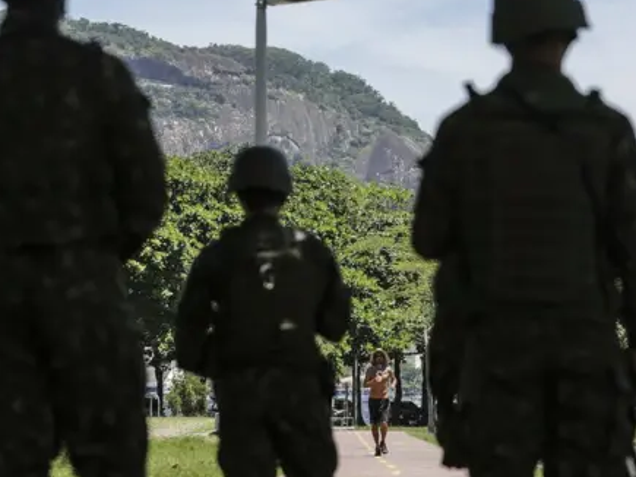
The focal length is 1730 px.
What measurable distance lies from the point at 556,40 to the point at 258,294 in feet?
8.05

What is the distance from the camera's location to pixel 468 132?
529 cm

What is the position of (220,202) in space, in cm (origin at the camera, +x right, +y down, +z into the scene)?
(-411, -150, 7260)

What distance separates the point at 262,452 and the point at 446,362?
77.5 inches

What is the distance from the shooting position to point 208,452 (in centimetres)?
2477

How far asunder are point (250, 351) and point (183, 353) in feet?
0.97

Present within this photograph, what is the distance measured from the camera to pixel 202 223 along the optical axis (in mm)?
69778

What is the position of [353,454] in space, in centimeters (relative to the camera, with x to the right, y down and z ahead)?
(57, 351, 2826)

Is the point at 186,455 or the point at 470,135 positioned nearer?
the point at 470,135

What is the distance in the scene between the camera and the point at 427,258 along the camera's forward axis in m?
5.55

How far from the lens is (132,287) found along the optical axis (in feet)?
195

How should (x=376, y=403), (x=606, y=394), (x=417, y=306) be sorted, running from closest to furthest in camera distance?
1. (x=606, y=394)
2. (x=376, y=403)
3. (x=417, y=306)

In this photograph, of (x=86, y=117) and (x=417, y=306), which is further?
(x=417, y=306)

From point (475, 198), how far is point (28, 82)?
4.62 ft

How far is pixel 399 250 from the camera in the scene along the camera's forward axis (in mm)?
73175

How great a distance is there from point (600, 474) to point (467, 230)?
0.83 meters

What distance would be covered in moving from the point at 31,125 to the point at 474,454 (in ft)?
5.45

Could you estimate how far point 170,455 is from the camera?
23878 millimetres

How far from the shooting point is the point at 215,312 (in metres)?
7.56

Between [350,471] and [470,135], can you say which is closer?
[470,135]

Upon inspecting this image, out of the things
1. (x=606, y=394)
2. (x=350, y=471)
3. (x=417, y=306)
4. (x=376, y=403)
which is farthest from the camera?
(x=417, y=306)

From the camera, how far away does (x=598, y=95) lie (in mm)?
5322

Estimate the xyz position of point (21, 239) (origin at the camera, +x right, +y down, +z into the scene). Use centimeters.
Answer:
(-89, 0, 516)
